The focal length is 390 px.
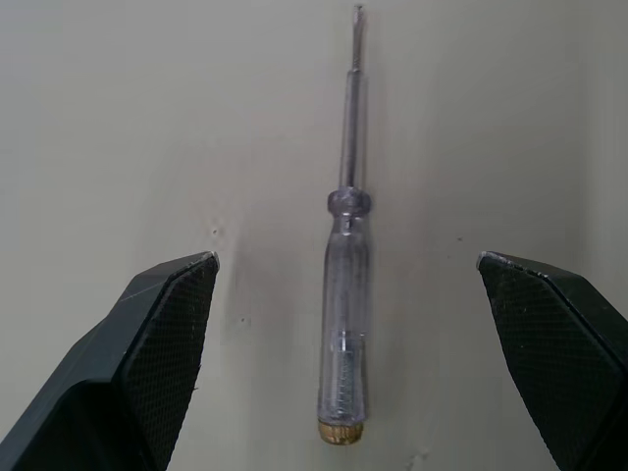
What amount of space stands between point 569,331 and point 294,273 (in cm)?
6.9

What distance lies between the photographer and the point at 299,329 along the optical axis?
111 mm

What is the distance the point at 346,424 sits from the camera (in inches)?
4.01

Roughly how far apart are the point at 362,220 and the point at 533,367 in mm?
56

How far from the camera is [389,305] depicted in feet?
0.360

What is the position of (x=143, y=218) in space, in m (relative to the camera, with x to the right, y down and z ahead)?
(-0.054, -0.005, 0.120)

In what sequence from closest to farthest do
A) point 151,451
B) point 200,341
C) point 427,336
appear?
point 151,451, point 200,341, point 427,336

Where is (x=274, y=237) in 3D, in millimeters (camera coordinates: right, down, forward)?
(-13, 1, 116)

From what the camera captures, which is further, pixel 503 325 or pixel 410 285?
pixel 410 285

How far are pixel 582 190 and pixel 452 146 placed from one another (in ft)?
0.134

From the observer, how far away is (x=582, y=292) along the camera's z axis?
6.9cm

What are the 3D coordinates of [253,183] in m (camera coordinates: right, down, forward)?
(-0.019, -0.015, 0.119)

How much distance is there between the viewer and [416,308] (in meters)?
0.109

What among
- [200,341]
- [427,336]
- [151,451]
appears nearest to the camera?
[151,451]

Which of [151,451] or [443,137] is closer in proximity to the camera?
[151,451]

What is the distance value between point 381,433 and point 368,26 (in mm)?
121

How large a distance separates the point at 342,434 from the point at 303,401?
0.045ft

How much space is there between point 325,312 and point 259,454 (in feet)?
0.142

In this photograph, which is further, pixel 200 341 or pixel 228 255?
pixel 228 255

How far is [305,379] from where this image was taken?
10.9cm

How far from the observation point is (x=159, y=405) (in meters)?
0.066

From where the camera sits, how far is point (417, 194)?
0.372 feet

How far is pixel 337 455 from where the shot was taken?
10.5cm
